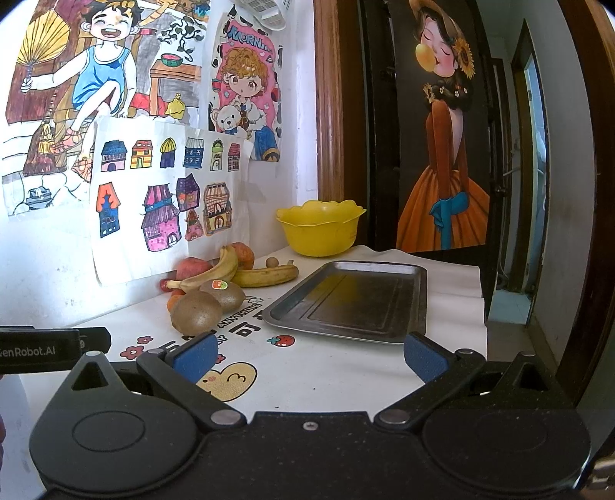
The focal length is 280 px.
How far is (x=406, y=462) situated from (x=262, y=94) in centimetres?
75.1

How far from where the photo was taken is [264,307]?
0.417 metres

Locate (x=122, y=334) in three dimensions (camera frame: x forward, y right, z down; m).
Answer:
(0.315, -0.249, 0.092)

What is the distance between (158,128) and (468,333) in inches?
22.05

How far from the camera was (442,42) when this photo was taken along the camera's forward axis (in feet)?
2.951

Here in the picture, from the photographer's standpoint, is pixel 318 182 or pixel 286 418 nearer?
pixel 286 418

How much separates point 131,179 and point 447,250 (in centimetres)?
117.9

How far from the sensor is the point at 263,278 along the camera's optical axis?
19.26 inches

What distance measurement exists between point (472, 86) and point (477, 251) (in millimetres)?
820

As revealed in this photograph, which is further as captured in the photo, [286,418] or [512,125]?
[512,125]

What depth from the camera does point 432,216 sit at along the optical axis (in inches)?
42.25

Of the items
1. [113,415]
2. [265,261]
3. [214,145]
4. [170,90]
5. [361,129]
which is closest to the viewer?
[113,415]

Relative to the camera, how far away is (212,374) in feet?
0.848

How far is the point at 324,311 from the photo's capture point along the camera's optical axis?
1.320 feet

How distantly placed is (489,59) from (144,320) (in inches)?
71.61

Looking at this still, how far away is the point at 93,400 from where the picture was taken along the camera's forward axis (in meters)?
0.050

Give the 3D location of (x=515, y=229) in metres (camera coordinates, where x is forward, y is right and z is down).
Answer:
(1.970, 1.736, -0.298)

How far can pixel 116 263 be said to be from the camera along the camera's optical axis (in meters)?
0.369

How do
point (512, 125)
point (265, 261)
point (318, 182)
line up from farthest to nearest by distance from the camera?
point (512, 125) > point (318, 182) > point (265, 261)

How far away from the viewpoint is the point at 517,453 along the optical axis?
3.6 cm

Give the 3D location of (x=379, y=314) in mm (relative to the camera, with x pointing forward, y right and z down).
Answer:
(386, 96, 68)

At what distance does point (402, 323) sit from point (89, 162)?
49.6 cm

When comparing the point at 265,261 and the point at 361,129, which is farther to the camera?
the point at 361,129
